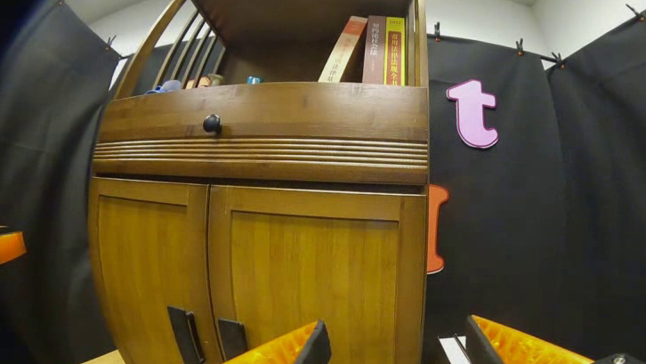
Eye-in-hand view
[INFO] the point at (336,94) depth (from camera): 15.4 in
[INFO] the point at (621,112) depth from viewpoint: 20.7 in
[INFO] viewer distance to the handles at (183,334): 13.0 in
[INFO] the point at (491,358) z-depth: 3.2 in
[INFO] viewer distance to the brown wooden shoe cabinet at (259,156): 14.8 in
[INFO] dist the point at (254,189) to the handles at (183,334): 10.7 in
